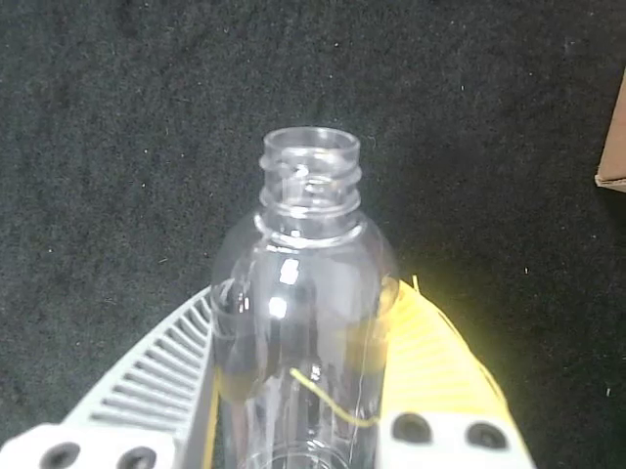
Prompt: Camera distance of the surface at column 427, row 348?
Response: The surface at column 427, row 348 sits about 10.0 cm away.

Prompt: Camera distance of the surface at column 128, row 170?
Response: The surface at column 128, row 170 sits about 17.8 cm away.

Prompt: Camera distance of the surface at column 36, row 162?
Response: The surface at column 36, row 162 sits about 17.9 cm away.

Prompt: Camera distance of the surface at column 110, row 302?
Response: The surface at column 110, row 302 sits about 18.1 cm away.

